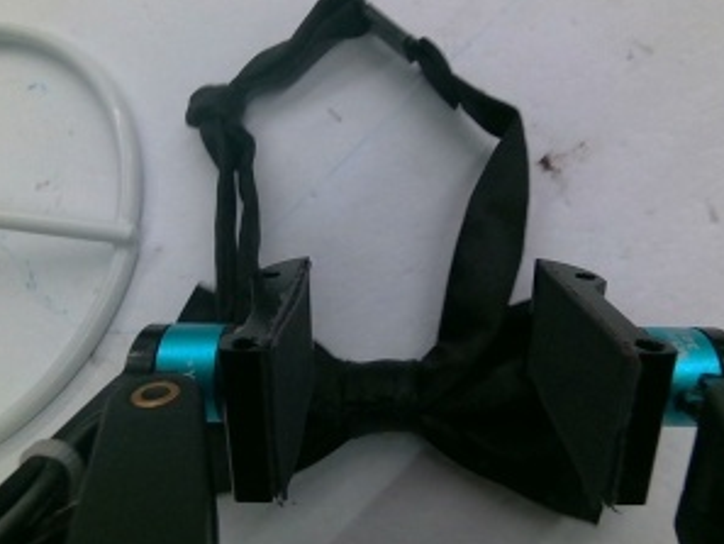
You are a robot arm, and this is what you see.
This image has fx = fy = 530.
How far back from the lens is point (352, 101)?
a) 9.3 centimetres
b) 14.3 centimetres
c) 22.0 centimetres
b) 14.3 centimetres
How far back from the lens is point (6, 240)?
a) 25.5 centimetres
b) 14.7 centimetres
b) 14.7 centimetres
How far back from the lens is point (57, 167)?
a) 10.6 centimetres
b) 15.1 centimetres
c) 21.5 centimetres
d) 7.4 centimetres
b) 15.1 centimetres
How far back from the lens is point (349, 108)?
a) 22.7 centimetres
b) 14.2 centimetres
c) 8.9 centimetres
b) 14.2 centimetres
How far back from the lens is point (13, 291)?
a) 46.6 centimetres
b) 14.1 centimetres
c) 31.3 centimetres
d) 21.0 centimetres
b) 14.1 centimetres
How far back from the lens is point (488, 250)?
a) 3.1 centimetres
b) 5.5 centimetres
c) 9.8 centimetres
c) 9.8 centimetres
